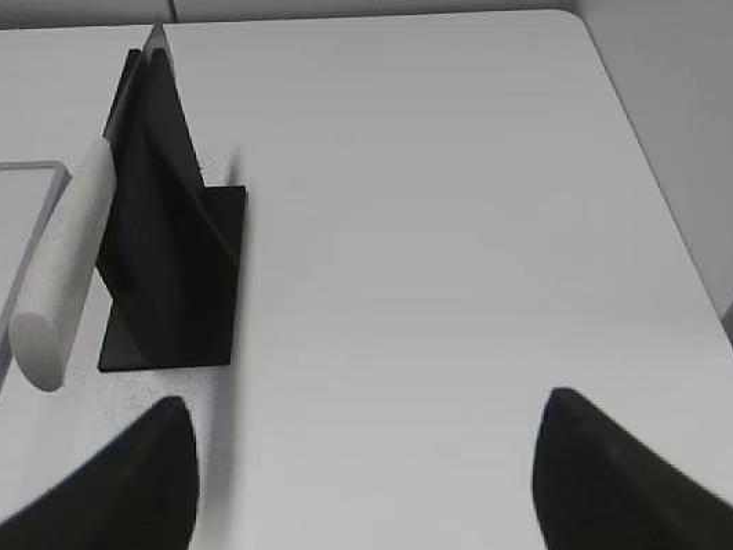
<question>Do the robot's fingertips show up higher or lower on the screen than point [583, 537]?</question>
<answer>Higher</answer>
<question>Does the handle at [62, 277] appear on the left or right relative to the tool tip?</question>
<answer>Left</answer>
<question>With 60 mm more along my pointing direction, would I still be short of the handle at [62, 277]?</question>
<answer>Yes</answer>
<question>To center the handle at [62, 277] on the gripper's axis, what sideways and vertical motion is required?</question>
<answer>114 mm left; 24 mm down</answer>
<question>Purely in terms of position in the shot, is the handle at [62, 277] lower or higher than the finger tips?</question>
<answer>Higher</answer>
